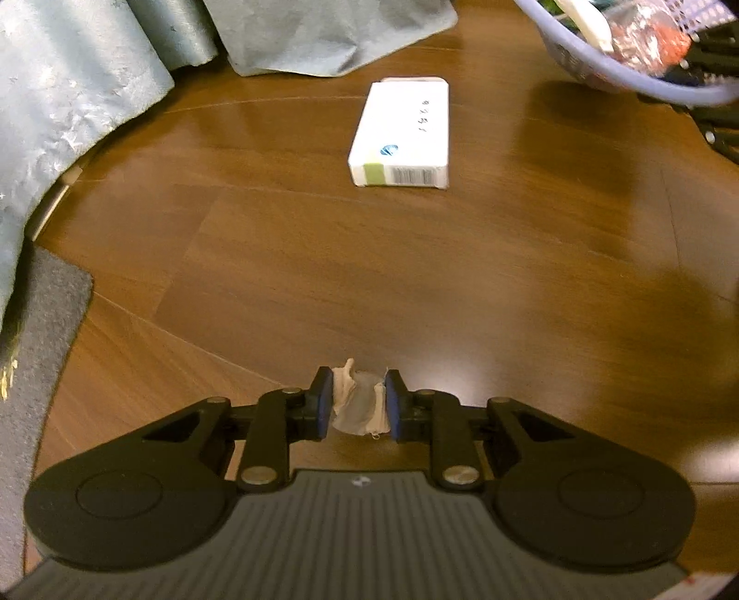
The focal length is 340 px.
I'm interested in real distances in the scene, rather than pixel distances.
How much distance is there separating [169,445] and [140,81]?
20.60 inches

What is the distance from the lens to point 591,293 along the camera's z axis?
0.599 feet

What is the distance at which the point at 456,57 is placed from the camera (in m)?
0.329

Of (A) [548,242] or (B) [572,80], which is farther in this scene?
(B) [572,80]

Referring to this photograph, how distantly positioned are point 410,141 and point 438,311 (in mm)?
132

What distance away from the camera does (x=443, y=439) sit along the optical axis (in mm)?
74

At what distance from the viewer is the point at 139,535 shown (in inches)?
1.47

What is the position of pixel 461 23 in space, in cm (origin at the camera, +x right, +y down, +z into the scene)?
(15.4, -41.2, 38.3)

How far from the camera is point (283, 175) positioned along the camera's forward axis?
0.913 ft

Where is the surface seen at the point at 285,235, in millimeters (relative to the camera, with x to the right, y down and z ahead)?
(-55, -44, 247)

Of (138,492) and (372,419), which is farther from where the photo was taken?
(372,419)

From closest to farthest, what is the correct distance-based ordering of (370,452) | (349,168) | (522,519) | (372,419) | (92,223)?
(522,519), (372,419), (370,452), (349,168), (92,223)

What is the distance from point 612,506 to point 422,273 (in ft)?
0.585

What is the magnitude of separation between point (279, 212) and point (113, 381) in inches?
7.76

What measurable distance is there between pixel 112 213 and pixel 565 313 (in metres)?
0.456

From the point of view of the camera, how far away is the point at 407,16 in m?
0.342

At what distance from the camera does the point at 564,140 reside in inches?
9.53

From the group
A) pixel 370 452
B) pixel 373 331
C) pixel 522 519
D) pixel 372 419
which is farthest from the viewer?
pixel 373 331

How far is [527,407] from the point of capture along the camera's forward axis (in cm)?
8.8

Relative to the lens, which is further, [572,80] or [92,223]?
[92,223]

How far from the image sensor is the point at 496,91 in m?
0.286

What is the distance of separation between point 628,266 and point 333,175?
0.235 m

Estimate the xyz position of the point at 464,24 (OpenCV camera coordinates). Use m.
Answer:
(0.157, -0.406, 0.379)
